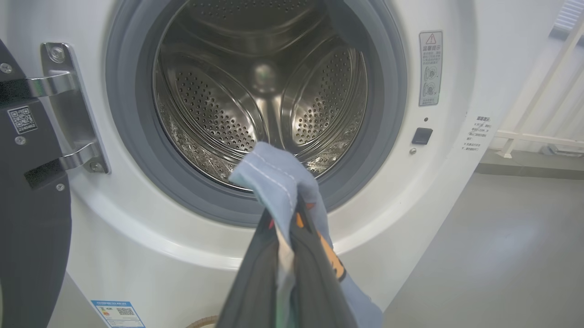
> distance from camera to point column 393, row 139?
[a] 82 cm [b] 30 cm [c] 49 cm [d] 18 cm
b
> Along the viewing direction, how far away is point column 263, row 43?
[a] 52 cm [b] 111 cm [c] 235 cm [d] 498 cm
a
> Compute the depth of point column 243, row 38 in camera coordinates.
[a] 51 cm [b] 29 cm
a
